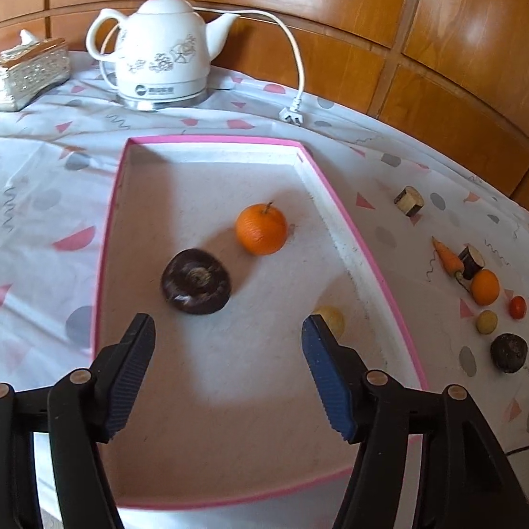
Suppose the image were accidentally flipped top-to-bottom. On which side of centre would the white kettle then be, right or left?

left

If this photo were mirrored side-to-side, on which side of centre would the white kettle be: left or right?

right

Would the dark fruit located at (194, 282) need a longer hook than the white kettle to pull it in to the camera?

no

